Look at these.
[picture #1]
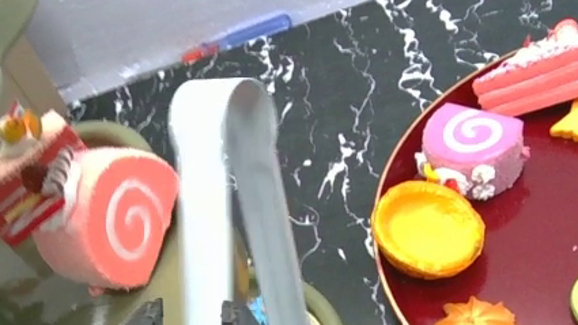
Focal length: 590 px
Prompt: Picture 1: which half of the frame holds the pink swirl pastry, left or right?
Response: right

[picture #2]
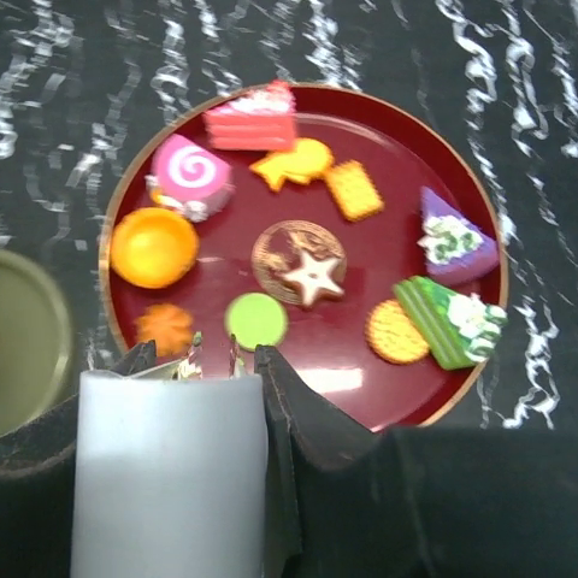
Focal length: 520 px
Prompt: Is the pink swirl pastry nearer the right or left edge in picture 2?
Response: left

